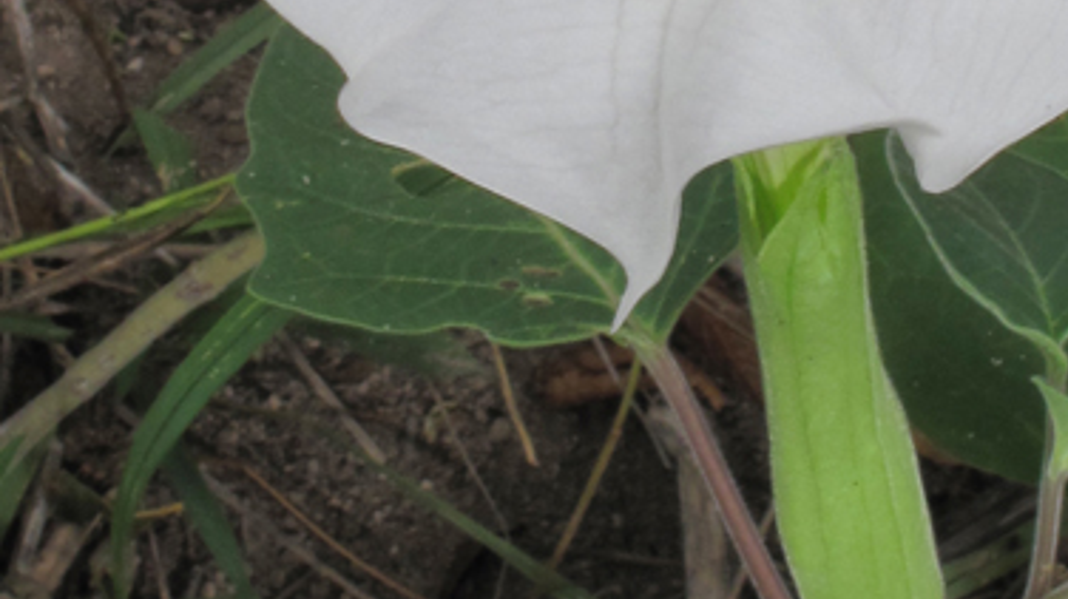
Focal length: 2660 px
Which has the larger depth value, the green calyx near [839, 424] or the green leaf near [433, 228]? green leaf
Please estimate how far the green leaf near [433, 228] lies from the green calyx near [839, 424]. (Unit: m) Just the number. 0.078
